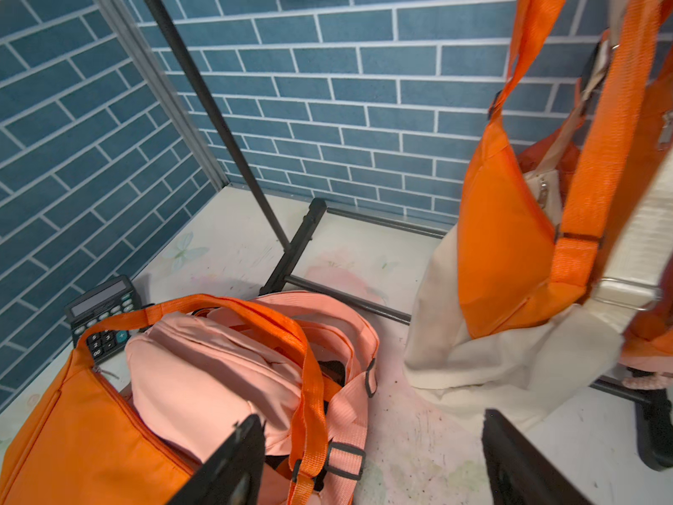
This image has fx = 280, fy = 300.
Which half of the picture (left or right) would you mask so that the part of the pink bag at (208, 377) disappears?
Options: left | right

left

To bring the orange zip at (110, 390) within the gripper's grasp, should the gripper travel toward the camera image's left side?
Options: no | yes

yes

Would the pink bag at (208, 377) get closer to the centre if the camera's view shifted right?
Options: yes | no

no

